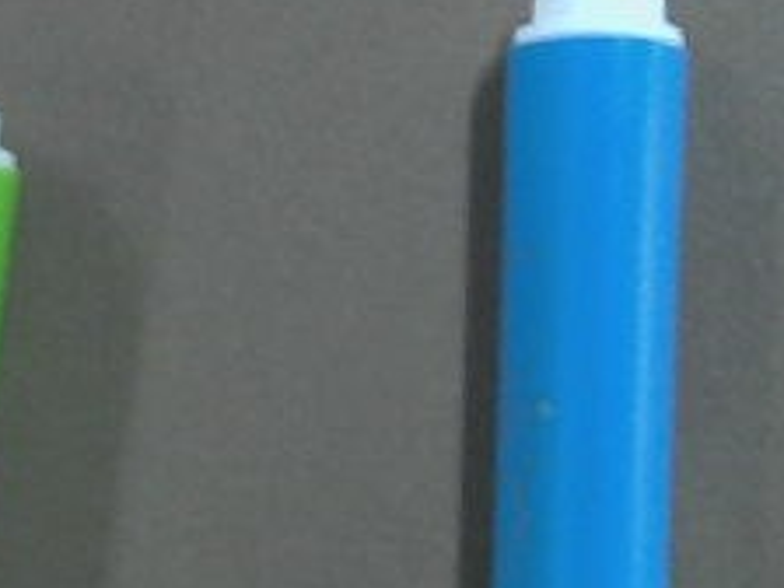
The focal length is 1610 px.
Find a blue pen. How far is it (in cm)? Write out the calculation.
Location: (600, 61)
Edges: (496, 562), (668, 566)
Apparent size = sqrt((668 - 496)^2 + (566 - 562)^2) = 172 px
Physical size: about 1.5 cm
Depth = focal length * physical size / apparent size = 1610 * 1.5 / 172 = 14.0 cm
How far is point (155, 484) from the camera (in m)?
0.150
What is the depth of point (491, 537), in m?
0.152
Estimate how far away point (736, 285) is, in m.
0.153
